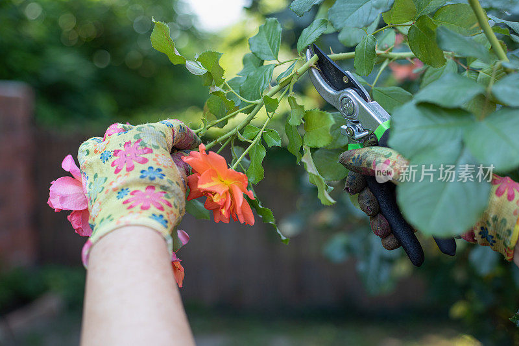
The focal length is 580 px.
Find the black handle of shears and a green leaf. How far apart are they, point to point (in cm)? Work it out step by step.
Black handle of shears: pixel (398, 219), depth ≈ 49.4 cm
Green leaf: pixel (444, 196), depth ≈ 34.8 cm
Offset across the image ≈ 2.6 cm
Depth offset = 49.4 − 34.8 = 14.6 cm
Total distance = √(offset across the image² + depth offset²) = √(2.6² + 14.6²) = 14.8 cm
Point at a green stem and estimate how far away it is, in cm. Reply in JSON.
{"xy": [270, 95], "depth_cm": 49.7}
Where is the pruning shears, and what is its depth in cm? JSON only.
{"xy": [364, 135], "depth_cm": 50.7}
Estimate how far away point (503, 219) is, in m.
0.44
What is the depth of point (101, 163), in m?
0.47
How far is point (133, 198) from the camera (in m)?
0.44
